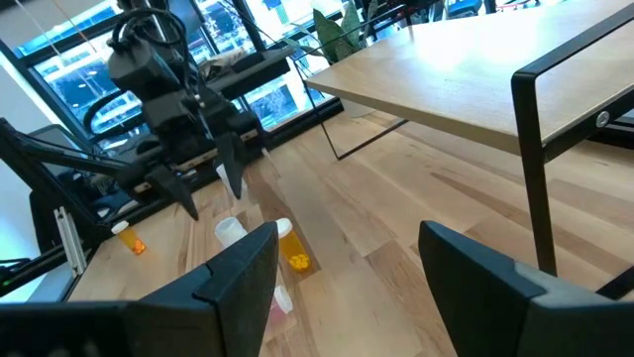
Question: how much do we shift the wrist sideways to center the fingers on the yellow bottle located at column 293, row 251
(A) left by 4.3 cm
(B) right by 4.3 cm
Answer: (A)

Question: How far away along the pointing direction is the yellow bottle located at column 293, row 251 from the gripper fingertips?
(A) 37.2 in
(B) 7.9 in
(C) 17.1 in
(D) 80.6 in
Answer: (B)

